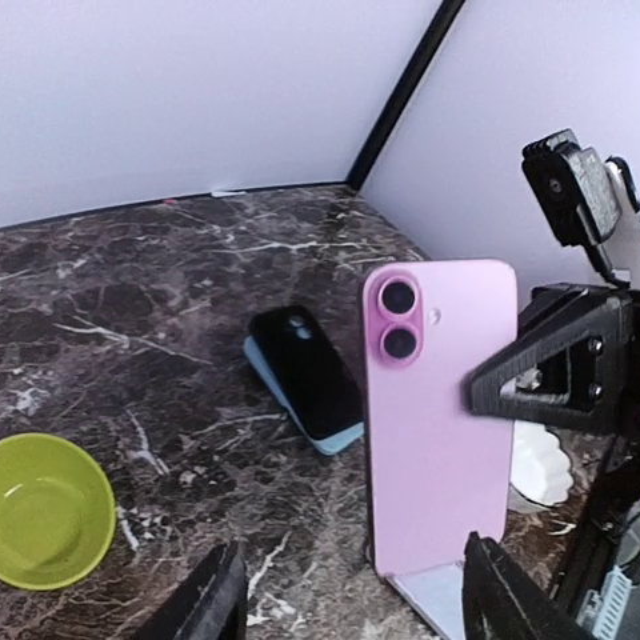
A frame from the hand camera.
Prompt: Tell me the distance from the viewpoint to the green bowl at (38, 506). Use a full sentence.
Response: Along the camera's viewing axis, the green bowl at (38, 506) is 26.7 centimetres out.

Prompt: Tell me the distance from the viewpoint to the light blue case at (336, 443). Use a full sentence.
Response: Along the camera's viewing axis, the light blue case at (336, 443) is 43.8 centimetres out.

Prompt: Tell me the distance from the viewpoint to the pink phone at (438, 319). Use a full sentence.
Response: Along the camera's viewing axis, the pink phone at (438, 319) is 17.8 centimetres out.

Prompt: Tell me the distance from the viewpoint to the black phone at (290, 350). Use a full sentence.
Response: Along the camera's viewing axis, the black phone at (290, 350) is 47.5 centimetres out.

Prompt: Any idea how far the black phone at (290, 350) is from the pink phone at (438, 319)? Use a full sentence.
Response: The real-world distance between the black phone at (290, 350) and the pink phone at (438, 319) is approximately 31.2 centimetres.

